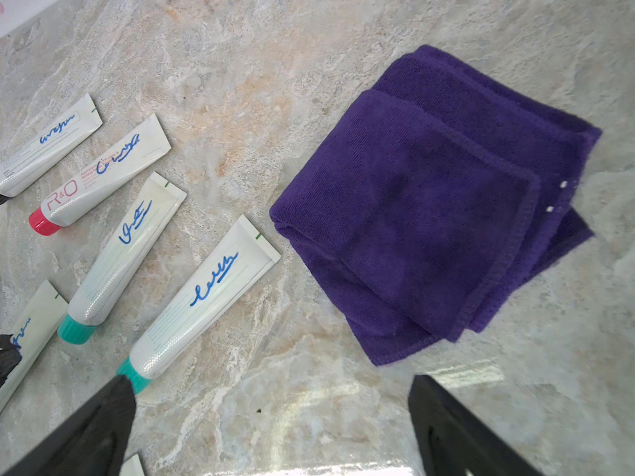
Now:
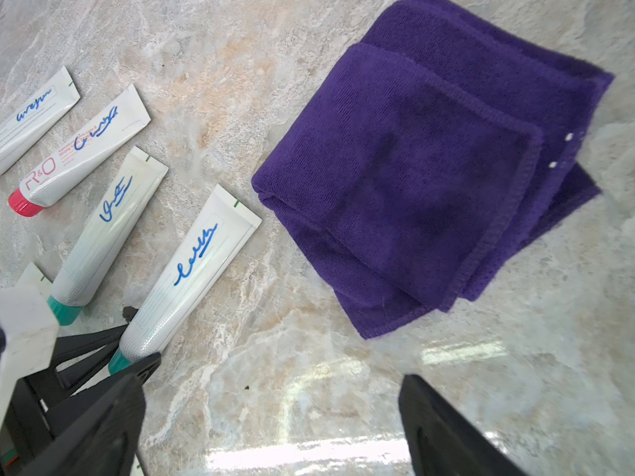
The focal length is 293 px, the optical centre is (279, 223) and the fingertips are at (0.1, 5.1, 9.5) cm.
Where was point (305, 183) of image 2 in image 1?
[321, 217]
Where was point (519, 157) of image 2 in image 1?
[519, 200]
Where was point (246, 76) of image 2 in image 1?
[264, 112]
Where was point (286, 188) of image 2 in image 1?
[304, 220]
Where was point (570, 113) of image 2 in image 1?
[564, 163]
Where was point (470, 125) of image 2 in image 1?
[474, 169]
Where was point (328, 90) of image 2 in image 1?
[343, 131]
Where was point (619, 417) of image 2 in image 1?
[617, 447]
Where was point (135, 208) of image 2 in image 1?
[154, 232]
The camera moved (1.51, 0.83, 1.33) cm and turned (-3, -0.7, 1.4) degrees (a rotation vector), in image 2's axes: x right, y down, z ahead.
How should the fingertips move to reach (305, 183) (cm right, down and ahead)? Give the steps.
Match in image 1: (321, 217)
Lens distortion: small
With the camera's turn undone = (321, 217) rotated by (3, 0.7, -1.4) degrees = (324, 201)
Disparity in x = 324 - 305 = 19 px
Pixels from centre = 324 - 279 = 45 px
Depth = (focal length * move right - pixels from centre * move ahead) / disparity = (293 * 1.51 - 45 * 1.33) / 19 = (442.43 - 59.85) / 19 = 382.58 / 19 = 20.1 cm
Right of the camera = (x - centre x) * depth / focal length = (305 - 279) * 20.1 / 293 = 1.8 cm
Down from the camera = (y - centre y) * depth / focal length = (183 - 223) * 20.1 / 293 = -2.7 cm
From the fingertips = (right, down, depth) - fingertips = (1.8, -2.7, 20.1) - (0.1, 5.1, 9.5) = (1.7, -7.8, 10.6) cm
Is that point where the fingertips would close? no
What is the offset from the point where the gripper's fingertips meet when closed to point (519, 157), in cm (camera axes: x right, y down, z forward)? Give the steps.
Match in image 1: (519, 200)
Lens distortion: small, but non-square pixels can throw off triangulation
Depth ≈ 16.3 cm
Right of the camera ≈ 13.4 cm
Down from the camera ≈ -3.5 cm
From the fingertips = (right, down, depth) - fingertips = (13.4, -3.5, 16.3) - (0.1, 5.1, 9.5) = (13.3, -8.6, 6.8) cm
Is that point where the fingertips would close? no
